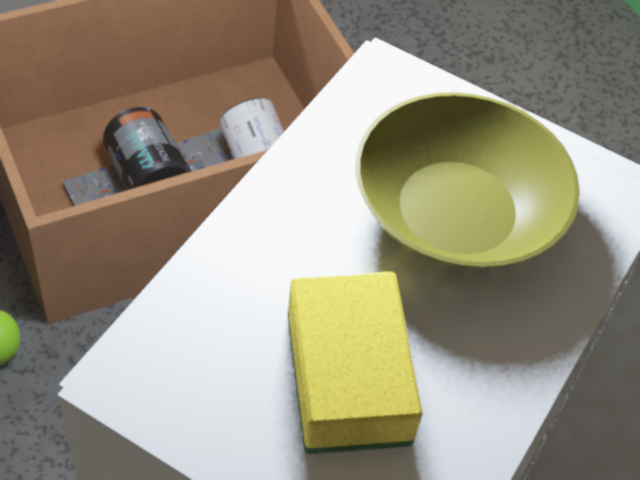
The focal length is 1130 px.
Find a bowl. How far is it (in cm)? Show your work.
Position in the image: (467, 180)
Endpoints: (356, 180), (578, 180)
Span in pixels = 578 - 356 = 222 px
True span ~ 13.0 cm
Depth = focal length * true span / span in pixels = 1130 * 13.0 / 222 = 66.2 cm
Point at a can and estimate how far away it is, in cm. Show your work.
Position in the image: (142, 148)
Endpoints: (113, 163), (170, 134)
Span in pixels = sqrt((170 - 113)**2 + (163 - 134)**2) = 64 px
True span ~ 7.2 cm
Depth = focal length * true span / span in pixels = 1130 * 7.2 / 64 = 127.1 cm
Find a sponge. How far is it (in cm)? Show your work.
Position in the image: (352, 363)
Endpoints: (343, 275), (365, 449)
Span in pixels = sqrt((365 - 343)**2 + (449 - 275)**2) = 175 px
True span ~ 9.2 cm
Depth = focal length * true span / span in pixels = 1130 * 9.2 / 175 = 59.4 cm
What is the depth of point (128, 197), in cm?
111.3
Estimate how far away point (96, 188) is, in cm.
131.5
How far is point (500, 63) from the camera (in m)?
1.51
